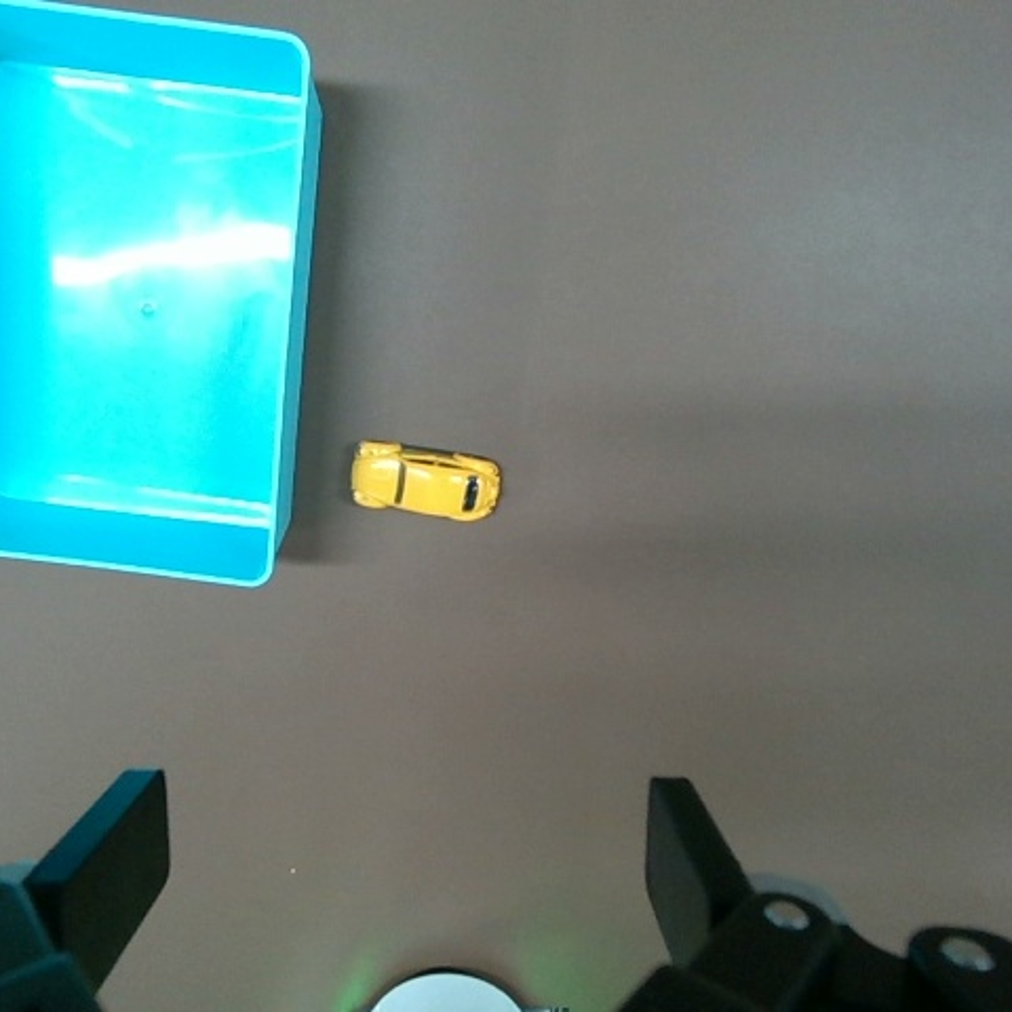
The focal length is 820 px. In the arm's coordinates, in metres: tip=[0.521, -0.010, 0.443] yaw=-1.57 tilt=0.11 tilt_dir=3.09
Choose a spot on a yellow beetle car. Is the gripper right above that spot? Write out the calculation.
Yellow beetle car: pixel (437, 483)
Going straight down, the gripper lands at: (448, 488)
Offset right in the image ≈ -0.008 m
Offset up in the image ≈ 0.004 m
Image right, in the arm's axes = (cos(yaw), sin(yaw)) = (cos(-1.57), sin(-1.57)) = (0.001, -1.000)
Image up, in the arm's axes = (-sin(yaw), cos(yaw)) = (1.000, 0.001)
Move = offset right × image right + offset up × image up = -0.008 × (0.001, -1.000) + 0.004 × (1.000, 0.001) = (0.004, 0.008) m
Target = tip + move = (0.521, -0.010) + (0.004, 0.008) = (0.525, -0.002) m
Distance to move = √(0.004² + 0.008²) = 0.009 m
Lined up (within 0.02 m)? 0.009 < 0.02, so yes
